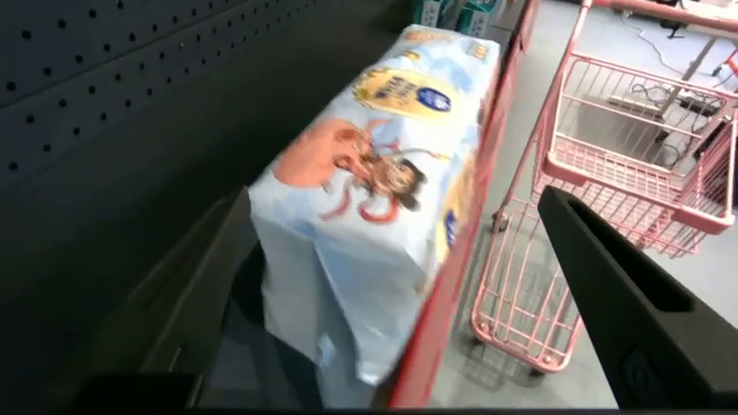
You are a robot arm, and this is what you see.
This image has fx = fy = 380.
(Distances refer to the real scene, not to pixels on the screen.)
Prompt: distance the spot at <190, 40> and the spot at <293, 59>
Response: 12.6 cm

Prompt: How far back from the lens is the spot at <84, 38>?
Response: 27.7 cm

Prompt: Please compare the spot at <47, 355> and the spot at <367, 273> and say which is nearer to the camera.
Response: the spot at <367, 273>

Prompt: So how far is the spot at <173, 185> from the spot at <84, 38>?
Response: 12.4 cm

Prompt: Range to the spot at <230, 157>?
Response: 32.4 cm

